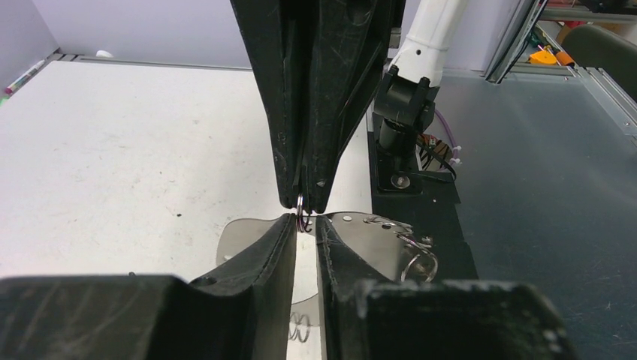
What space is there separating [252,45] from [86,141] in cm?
59.0

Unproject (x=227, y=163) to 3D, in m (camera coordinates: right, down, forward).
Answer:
(-0.149, -0.035, 0.541)

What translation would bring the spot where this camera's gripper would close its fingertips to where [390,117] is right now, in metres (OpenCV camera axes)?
(0.113, -0.115, 0.328)

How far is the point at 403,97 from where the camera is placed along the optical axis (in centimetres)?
44.9

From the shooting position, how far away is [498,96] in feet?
2.290

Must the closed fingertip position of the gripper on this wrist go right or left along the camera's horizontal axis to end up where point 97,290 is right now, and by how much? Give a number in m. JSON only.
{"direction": "left", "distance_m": 0.017}

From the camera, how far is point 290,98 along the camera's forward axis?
11.9 centimetres

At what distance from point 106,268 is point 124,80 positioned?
453 mm

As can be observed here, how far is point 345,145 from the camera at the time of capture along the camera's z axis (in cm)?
13.2

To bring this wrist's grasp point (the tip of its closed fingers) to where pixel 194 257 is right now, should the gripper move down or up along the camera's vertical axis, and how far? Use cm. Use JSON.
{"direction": "down", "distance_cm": 8.0}

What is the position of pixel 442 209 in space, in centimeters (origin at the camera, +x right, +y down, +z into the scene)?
(19.0, 3.9, 48.9)

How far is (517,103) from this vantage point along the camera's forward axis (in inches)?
26.94

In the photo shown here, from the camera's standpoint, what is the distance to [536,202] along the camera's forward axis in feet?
1.671

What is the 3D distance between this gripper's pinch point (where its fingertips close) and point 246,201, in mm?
356

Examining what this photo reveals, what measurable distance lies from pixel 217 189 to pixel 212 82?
0.305 metres

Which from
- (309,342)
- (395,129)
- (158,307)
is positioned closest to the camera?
(158,307)

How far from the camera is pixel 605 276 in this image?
43.2 cm

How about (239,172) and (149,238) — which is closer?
(149,238)

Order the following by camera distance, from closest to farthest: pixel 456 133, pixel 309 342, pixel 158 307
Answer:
pixel 158 307 → pixel 309 342 → pixel 456 133

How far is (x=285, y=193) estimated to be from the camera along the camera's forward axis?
0.136m

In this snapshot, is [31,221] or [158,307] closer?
[158,307]

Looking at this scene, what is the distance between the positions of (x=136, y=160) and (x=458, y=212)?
0.523 m

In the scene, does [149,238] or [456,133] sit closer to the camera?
[149,238]

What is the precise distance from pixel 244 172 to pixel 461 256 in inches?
13.63

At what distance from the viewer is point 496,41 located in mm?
692

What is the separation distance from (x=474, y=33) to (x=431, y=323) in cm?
82.2

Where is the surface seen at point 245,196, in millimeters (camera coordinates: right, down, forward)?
(-109, 18, 497)
